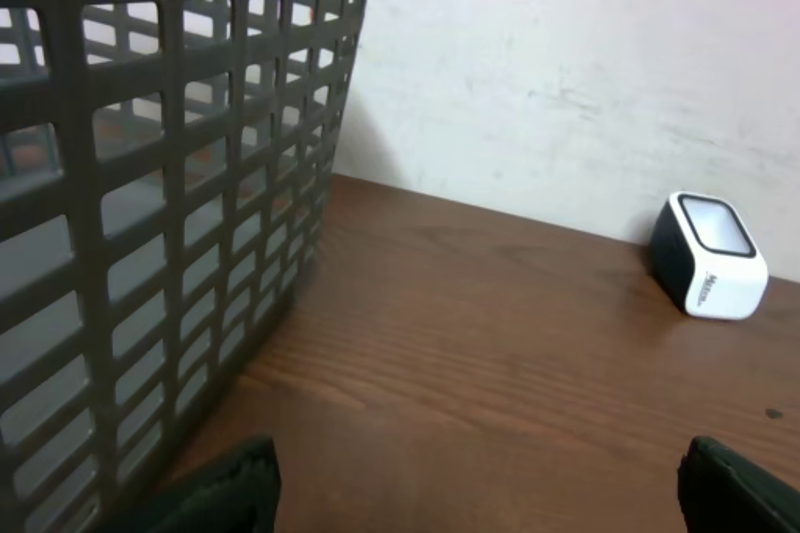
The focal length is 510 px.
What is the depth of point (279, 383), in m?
0.32
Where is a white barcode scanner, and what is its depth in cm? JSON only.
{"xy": [711, 268], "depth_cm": 48.4}
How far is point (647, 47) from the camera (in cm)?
52.3
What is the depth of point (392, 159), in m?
0.60
